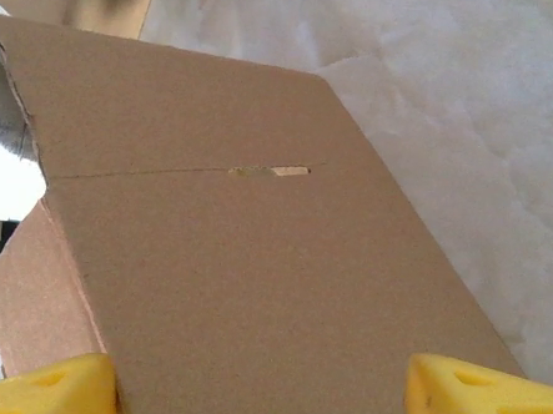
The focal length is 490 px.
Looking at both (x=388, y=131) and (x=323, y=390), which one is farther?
(x=388, y=131)

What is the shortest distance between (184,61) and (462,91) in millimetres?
109

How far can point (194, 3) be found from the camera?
28.5cm

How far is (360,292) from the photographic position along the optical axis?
0.493ft

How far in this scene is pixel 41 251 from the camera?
0.352 feet

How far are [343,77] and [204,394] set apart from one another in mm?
167

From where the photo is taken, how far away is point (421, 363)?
0.291 ft

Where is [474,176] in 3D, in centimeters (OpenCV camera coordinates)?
(7.8, -1.2, 19.5)

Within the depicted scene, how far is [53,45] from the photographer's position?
0.134 meters

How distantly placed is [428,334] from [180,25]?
229mm

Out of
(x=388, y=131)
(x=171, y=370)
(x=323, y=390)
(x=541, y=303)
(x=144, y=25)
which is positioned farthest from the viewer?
(x=144, y=25)

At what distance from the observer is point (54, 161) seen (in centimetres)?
11.1

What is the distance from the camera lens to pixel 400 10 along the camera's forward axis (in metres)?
0.209

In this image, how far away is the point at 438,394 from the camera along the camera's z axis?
8.1 cm

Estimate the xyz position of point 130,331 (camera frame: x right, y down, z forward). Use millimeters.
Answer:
(-29, 25, 99)

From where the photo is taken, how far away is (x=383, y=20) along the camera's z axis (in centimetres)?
21.3

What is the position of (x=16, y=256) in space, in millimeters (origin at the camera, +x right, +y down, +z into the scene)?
(-63, 12, 117)

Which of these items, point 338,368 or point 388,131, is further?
point 388,131

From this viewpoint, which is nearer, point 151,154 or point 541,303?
point 151,154

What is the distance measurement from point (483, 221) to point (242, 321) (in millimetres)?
120

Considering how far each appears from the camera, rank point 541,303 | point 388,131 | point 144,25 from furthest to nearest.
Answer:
1. point 144,25
2. point 388,131
3. point 541,303

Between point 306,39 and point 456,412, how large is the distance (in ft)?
0.655

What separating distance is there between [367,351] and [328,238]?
36 mm
